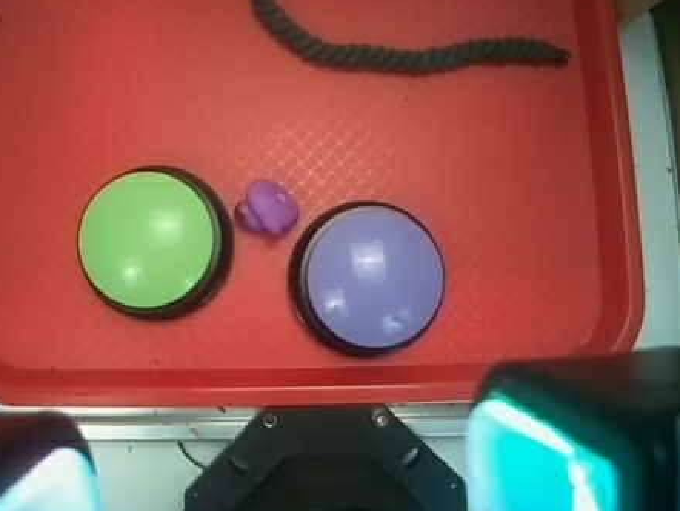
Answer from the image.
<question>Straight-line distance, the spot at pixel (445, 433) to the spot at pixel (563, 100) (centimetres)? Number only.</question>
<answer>21.4</answer>
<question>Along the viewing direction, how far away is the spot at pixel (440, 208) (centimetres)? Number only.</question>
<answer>30.7</answer>
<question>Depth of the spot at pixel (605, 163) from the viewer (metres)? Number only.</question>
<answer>0.317</answer>
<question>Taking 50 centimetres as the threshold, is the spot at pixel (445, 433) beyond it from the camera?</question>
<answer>no</answer>
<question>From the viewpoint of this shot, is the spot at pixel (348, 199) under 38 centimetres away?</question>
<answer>yes</answer>
